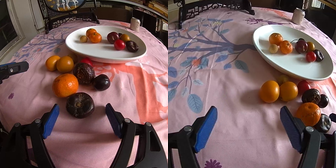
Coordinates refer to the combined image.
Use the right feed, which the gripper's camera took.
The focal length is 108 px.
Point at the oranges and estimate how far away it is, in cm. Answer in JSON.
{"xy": [269, 91], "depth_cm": 17.1}
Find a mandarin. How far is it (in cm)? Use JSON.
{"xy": [308, 114], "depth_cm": 14.2}
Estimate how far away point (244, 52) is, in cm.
26.9
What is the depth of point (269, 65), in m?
0.25
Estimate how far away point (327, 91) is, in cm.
21.8
